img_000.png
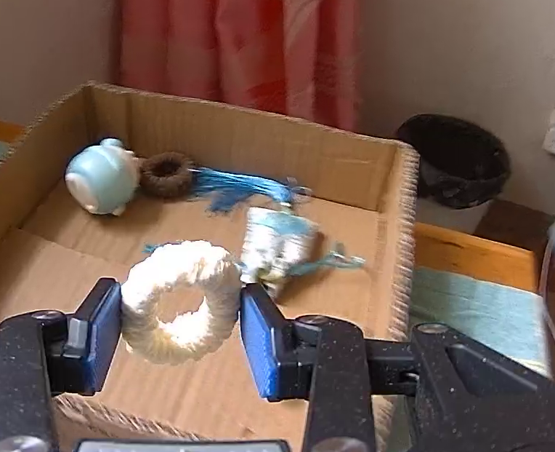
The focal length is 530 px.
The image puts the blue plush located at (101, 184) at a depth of 13.3 inches.
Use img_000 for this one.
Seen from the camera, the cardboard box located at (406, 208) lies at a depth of 12.5 inches.
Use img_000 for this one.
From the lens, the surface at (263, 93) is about 31.7 inches away.
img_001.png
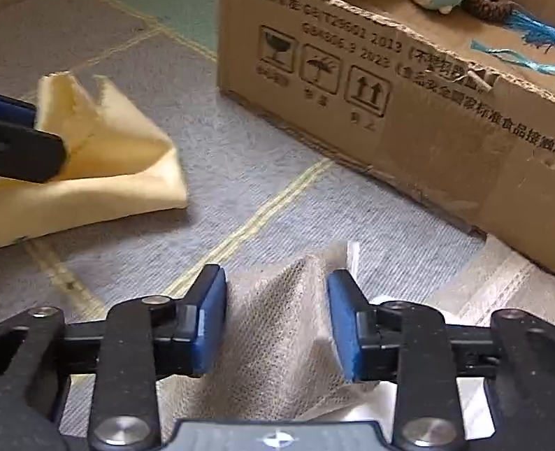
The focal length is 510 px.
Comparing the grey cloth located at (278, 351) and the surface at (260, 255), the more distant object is the surface at (260, 255).
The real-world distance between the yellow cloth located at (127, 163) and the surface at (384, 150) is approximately 4.4 inches.
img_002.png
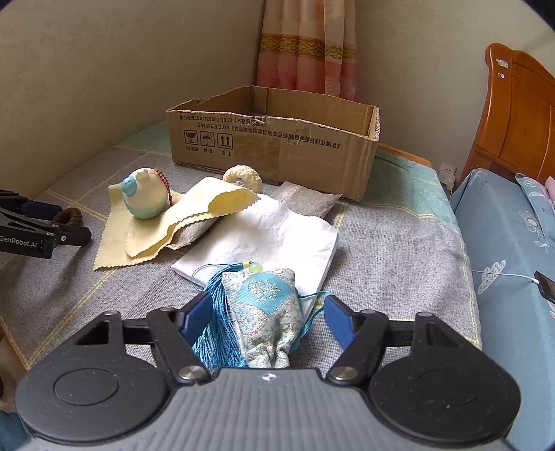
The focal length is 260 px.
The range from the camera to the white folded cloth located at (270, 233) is 8.2 inches.
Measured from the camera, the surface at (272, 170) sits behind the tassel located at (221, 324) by 5.0 inches.
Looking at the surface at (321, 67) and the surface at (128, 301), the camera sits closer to the surface at (128, 301).
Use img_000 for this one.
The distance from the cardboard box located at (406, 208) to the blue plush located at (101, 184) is 7.6 inches.
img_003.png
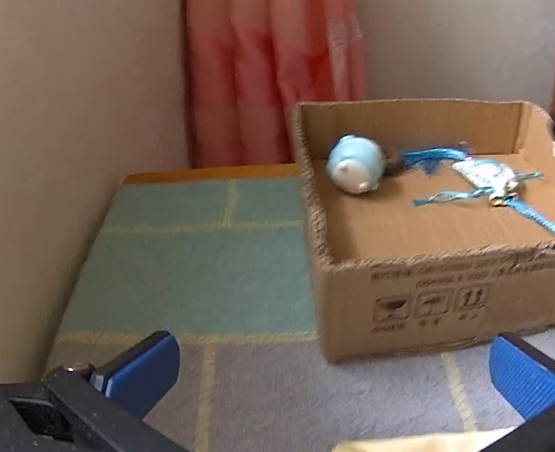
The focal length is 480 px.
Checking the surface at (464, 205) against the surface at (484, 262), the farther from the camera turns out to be the surface at (464, 205).
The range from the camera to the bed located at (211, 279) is 13.7 inches.
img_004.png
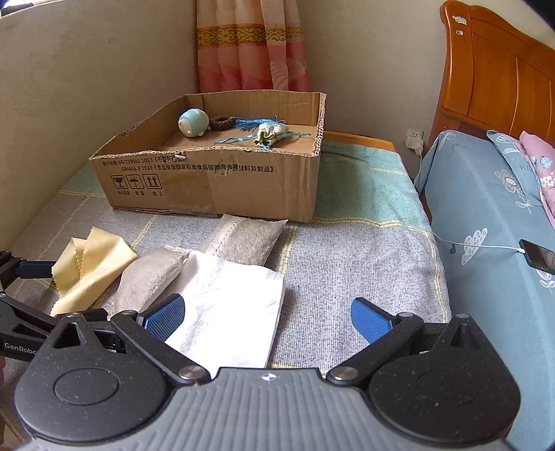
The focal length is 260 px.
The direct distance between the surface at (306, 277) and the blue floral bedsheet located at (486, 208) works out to 23.9 inches.
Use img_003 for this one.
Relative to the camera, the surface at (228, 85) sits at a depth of 31.6 inches.
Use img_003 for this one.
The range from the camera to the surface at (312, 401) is 10.1 inches.
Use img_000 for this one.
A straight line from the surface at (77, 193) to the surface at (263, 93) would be 20.0 inches long.
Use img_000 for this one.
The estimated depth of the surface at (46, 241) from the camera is 13.1 inches.
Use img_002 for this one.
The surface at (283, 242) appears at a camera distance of 8.1 inches.
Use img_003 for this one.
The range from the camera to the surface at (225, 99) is 32.0 inches.
